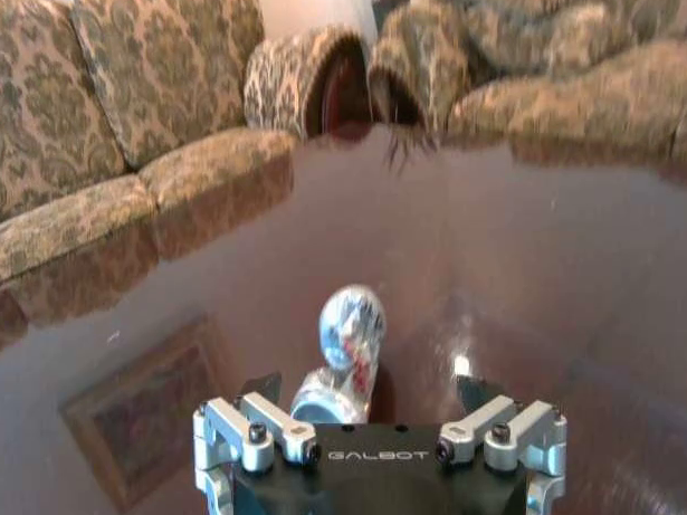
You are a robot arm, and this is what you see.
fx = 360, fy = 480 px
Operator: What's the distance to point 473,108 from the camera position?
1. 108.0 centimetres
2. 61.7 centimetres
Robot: 1.
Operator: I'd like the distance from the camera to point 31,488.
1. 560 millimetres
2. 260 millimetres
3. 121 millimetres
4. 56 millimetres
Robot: 2.
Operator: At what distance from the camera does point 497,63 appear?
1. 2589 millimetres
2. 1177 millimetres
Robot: 2.
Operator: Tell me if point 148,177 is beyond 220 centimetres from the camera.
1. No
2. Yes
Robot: 1.
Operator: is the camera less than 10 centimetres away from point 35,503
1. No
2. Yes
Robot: 1.
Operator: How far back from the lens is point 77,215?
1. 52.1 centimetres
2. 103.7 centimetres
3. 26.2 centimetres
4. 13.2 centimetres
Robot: 2.
